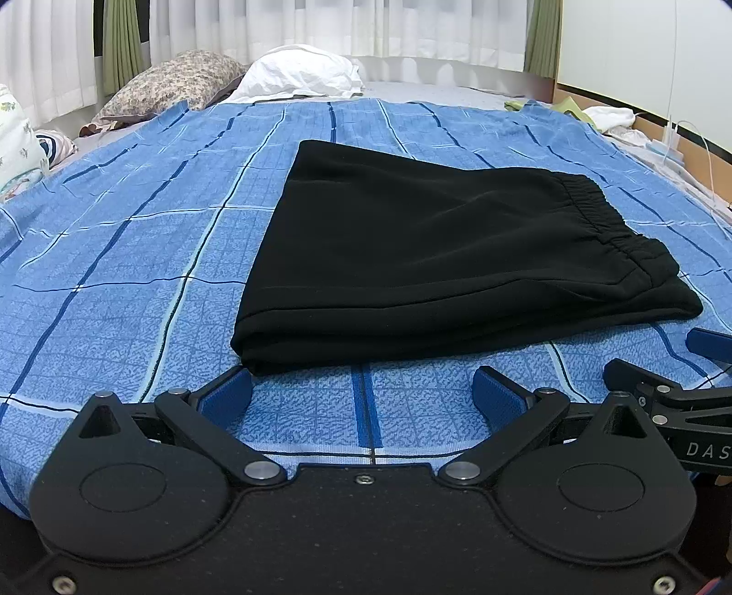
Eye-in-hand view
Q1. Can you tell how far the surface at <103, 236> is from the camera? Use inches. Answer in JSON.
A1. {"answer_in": 9.9}

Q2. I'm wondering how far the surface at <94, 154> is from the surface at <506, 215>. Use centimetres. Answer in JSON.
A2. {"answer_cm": 66.0}

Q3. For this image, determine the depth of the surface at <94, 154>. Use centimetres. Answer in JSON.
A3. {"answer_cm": 44.2}

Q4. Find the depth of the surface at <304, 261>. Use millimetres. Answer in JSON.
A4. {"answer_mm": 189}

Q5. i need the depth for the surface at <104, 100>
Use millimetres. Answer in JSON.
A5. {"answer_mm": 1185}

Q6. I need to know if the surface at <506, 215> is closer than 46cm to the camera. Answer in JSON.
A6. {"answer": true}

